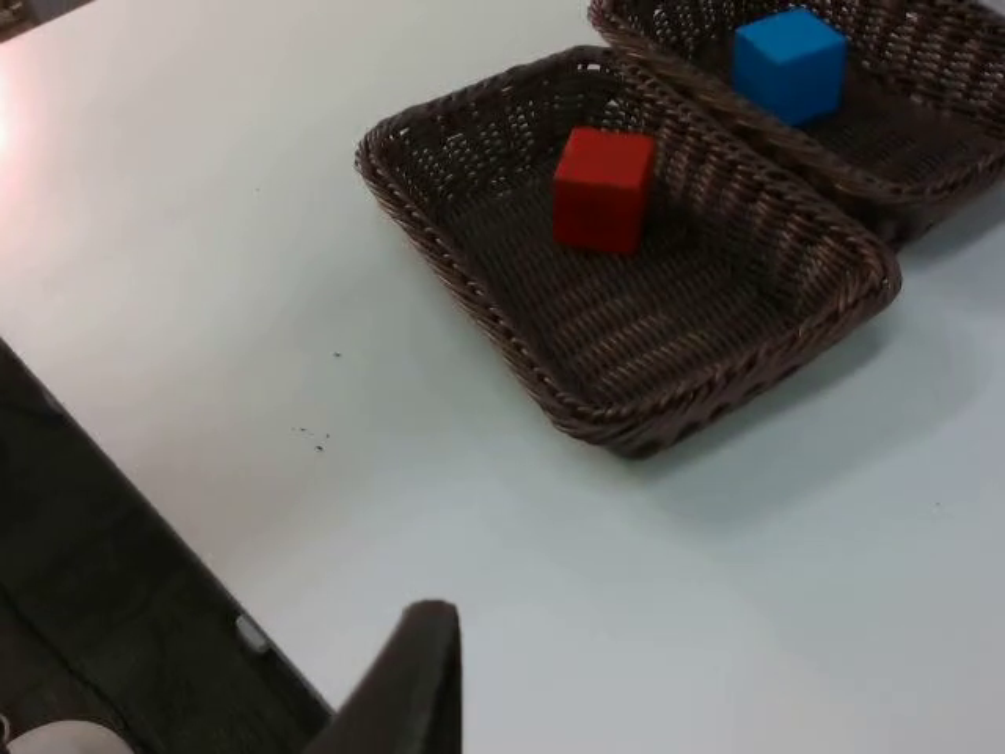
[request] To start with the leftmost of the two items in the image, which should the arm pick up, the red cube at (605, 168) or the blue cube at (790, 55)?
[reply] The red cube.
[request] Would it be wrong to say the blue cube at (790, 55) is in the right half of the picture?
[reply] No.
